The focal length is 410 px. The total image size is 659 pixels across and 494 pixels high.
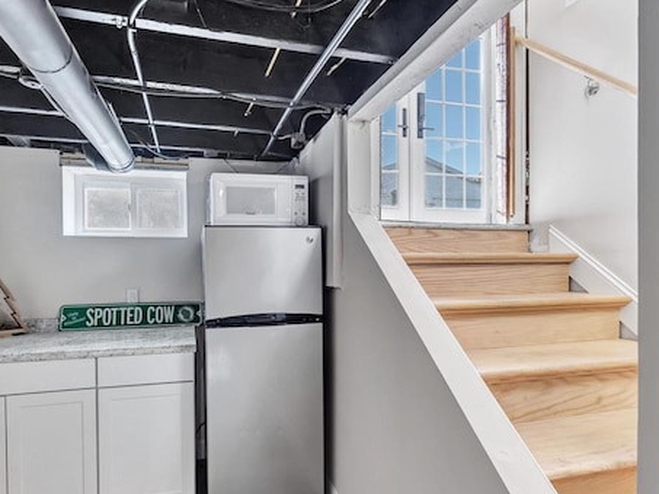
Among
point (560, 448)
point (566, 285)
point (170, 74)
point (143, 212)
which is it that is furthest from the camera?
point (143, 212)

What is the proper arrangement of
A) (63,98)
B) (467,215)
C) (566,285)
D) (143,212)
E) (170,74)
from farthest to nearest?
(467,215) > (143,212) > (566,285) > (170,74) > (63,98)

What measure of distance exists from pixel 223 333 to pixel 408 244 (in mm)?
1031

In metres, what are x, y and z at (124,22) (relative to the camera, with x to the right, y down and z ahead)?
(-0.69, -0.74, 1.33)

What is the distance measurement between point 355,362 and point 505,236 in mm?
1149

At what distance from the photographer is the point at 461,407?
1.11 metres

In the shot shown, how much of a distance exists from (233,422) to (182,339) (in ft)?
1.79

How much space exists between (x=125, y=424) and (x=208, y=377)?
507mm

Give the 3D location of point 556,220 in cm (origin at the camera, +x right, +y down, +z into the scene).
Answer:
(122, -14, 238)

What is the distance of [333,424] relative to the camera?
2.12 m

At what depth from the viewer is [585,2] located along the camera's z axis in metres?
2.33

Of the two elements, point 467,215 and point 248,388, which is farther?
point 467,215

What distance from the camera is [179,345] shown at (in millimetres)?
2047

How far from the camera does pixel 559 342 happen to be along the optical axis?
5.88 feet

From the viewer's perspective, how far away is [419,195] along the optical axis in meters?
3.25

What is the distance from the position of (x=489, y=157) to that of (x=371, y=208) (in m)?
1.75

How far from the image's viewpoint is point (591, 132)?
87.9 inches

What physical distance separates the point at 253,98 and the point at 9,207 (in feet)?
5.90

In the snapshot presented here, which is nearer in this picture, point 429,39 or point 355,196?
point 429,39

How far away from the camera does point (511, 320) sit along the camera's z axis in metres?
1.74

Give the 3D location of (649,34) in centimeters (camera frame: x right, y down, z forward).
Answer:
(51, -34, 74)

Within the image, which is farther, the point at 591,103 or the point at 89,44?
the point at 591,103

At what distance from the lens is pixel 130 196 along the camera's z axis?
8.80 ft
